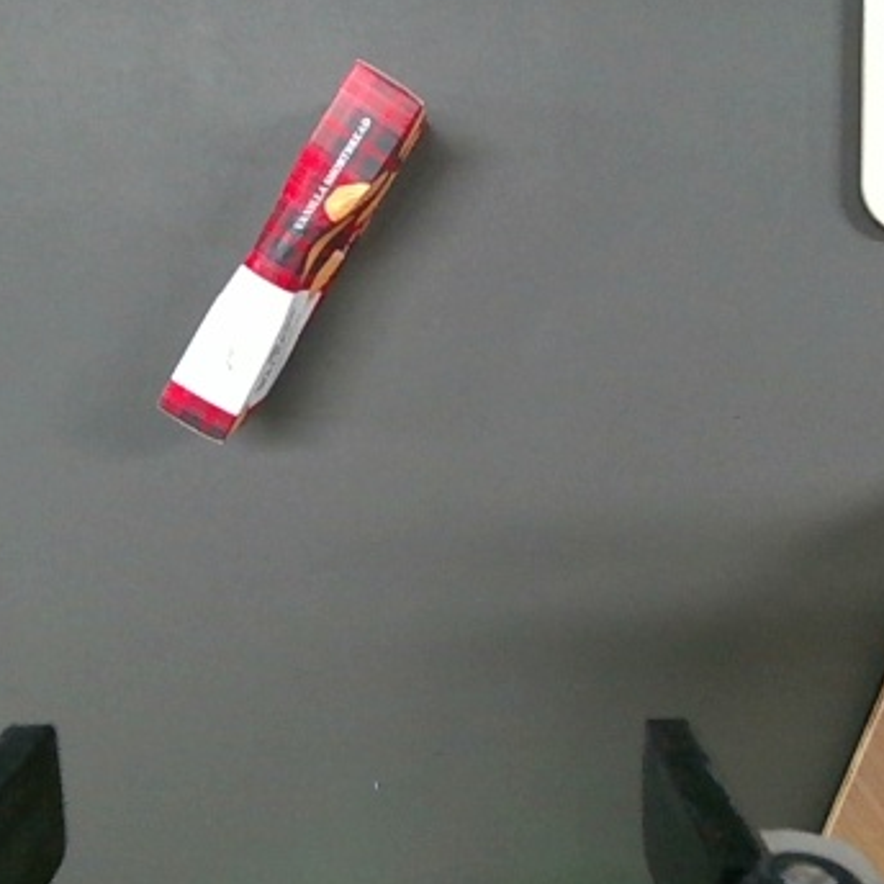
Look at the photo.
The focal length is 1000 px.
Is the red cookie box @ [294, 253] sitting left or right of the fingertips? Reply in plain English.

Left.

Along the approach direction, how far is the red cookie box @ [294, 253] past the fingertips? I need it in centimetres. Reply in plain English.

Close to 36.6 cm.

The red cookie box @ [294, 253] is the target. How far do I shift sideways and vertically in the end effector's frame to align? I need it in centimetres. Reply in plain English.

You'd move 4.9 cm to the left and 7.3 cm up.

